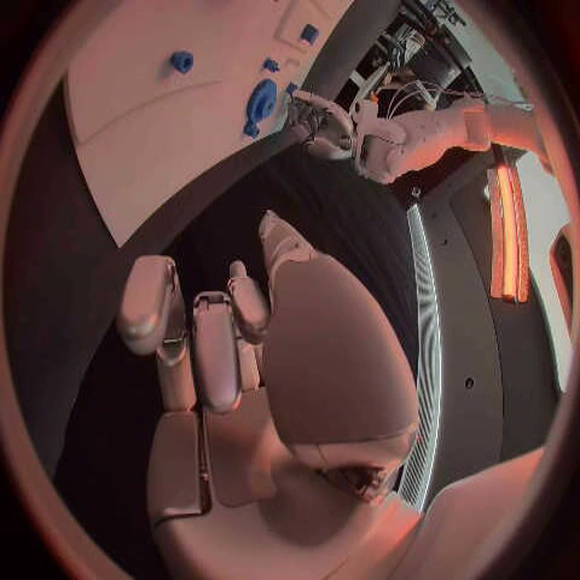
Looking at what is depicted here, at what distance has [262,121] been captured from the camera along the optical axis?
0.794 feet

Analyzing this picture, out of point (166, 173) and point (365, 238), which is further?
point (365, 238)

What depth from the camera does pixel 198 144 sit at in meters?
0.157

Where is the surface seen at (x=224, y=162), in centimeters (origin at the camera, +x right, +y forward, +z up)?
(-10.8, 24.1, 17.9)

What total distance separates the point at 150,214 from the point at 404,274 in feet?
6.496

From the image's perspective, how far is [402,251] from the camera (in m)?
1.611

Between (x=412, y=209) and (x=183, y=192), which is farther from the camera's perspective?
(x=412, y=209)

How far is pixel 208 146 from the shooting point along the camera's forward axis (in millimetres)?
176

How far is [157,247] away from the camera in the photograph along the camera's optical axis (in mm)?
208

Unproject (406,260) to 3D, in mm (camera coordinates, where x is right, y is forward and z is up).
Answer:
(1434, 1614, 278)

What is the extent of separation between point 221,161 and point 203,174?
41 mm

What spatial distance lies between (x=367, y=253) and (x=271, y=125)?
114.9 centimetres

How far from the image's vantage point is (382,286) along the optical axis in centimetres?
120.9

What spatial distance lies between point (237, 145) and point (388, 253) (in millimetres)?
1593

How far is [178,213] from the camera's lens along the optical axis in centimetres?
21.4

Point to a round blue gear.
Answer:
[261, 99]

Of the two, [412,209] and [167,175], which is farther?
[412,209]

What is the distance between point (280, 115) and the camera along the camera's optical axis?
27.9 cm
